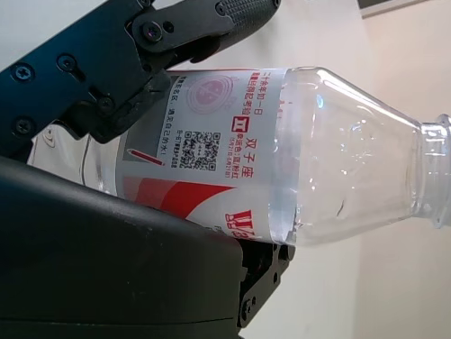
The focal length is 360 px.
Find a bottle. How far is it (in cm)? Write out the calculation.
Location: (346, 167)
Endpoints: (289, 69), (289, 243)
Apparent size = 243 - 69 = 174 px
Actual size ~ 4.5 cm
Distance = focal length * actual size / apparent size = 360 * 4.5 / 174 = 9.3 cm
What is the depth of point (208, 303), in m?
0.08
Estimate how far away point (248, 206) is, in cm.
8.9
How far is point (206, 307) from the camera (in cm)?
7.9
